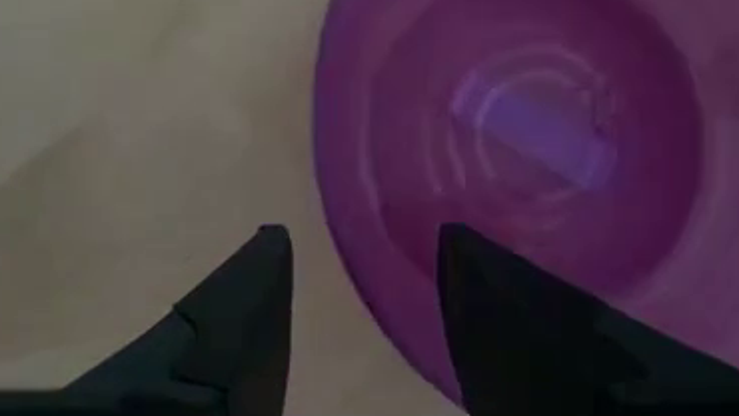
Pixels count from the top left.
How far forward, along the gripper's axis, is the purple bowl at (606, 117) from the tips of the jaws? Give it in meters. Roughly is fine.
0.05 meters
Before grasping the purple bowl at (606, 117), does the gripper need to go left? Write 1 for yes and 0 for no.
0
